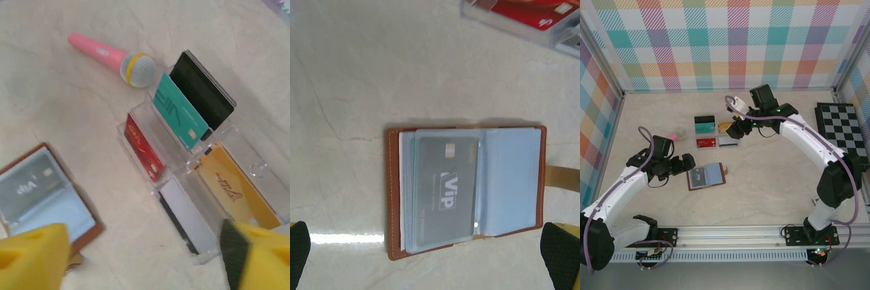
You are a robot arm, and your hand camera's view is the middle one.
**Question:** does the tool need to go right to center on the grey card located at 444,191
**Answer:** Yes

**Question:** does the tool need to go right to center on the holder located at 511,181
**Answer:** Yes

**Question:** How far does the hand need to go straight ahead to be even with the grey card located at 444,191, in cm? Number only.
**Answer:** 8.7

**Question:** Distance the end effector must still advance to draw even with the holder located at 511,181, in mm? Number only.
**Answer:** 111

